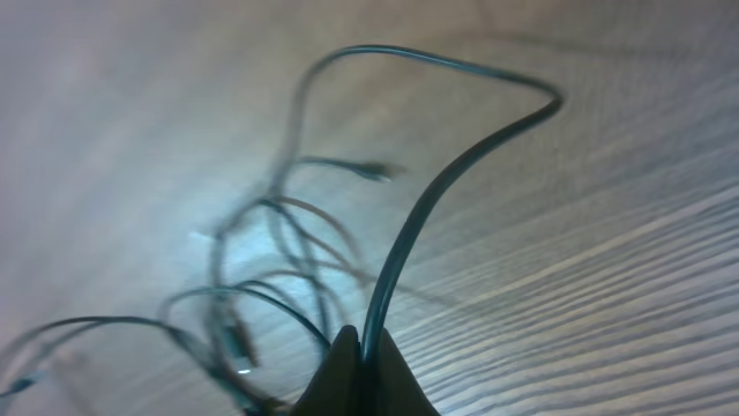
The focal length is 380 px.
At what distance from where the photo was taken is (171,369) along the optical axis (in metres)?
0.327

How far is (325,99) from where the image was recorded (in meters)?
0.246

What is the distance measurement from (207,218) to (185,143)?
6.3 centimetres

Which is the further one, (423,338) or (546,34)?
(423,338)

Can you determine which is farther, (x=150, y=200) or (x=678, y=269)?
(x=150, y=200)

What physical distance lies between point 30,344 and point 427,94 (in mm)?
511

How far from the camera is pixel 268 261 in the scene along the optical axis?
0.275 metres

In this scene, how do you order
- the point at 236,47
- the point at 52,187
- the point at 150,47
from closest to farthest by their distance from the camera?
the point at 236,47, the point at 150,47, the point at 52,187

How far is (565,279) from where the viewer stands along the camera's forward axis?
19.7 centimetres

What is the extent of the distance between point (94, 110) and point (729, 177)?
45.7 cm

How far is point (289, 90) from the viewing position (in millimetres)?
257

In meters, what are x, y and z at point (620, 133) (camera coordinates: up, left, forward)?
(0.036, -0.125, 0.182)

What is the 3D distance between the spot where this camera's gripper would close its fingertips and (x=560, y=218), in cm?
14.7

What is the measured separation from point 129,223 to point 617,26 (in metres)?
0.383

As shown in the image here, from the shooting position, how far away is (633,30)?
0.582 ft

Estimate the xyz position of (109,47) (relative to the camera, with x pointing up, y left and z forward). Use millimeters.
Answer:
(140, 227, 328)

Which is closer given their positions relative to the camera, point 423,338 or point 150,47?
point 423,338

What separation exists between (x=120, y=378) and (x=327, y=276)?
261mm

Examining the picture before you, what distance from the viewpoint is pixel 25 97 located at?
0.386m

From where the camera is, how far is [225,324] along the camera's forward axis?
0.975 feet

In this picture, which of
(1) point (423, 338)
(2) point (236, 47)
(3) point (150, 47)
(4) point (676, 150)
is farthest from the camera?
(3) point (150, 47)

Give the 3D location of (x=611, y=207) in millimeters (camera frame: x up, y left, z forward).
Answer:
(0, -123, 186)

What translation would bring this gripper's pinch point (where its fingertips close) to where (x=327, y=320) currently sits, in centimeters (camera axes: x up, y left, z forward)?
(-4.4, 2.6, 16.4)

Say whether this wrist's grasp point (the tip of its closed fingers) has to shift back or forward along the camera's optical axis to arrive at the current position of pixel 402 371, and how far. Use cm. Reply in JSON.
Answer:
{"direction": "back", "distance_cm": 2.7}

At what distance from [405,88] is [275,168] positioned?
0.351 ft

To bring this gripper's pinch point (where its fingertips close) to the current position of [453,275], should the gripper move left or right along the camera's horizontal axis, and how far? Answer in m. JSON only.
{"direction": "right", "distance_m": 0.052}

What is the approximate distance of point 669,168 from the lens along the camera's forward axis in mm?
176
